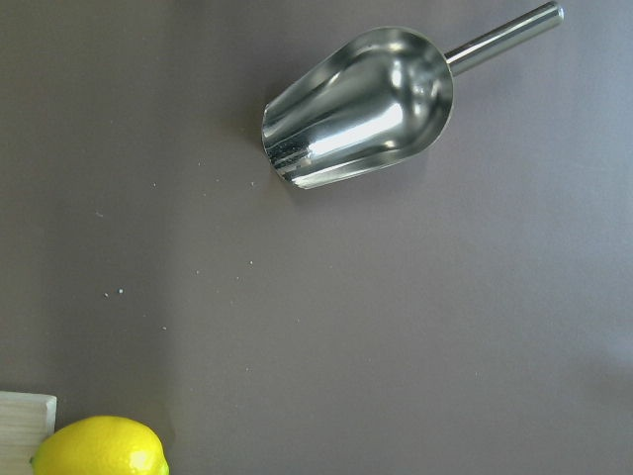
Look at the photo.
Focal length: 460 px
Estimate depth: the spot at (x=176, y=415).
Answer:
From the look of it, the spot at (x=176, y=415) is 14.4 inches from the camera.
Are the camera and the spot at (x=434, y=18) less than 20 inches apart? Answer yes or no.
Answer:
Yes
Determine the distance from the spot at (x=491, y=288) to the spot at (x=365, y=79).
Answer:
Measured point to point, the spot at (x=491, y=288) and the spot at (x=365, y=79) are 8.1 inches apart.
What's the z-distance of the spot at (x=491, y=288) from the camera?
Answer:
In camera coordinates, the spot at (x=491, y=288) has a depth of 15.7 inches.
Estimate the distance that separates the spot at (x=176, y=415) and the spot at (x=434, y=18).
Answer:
In the real scene, the spot at (x=176, y=415) and the spot at (x=434, y=18) are separated by 15.2 inches, point to point.
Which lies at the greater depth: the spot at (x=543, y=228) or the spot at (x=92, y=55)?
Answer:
For the spot at (x=543, y=228) versus the spot at (x=92, y=55), the deeper object is the spot at (x=543, y=228).
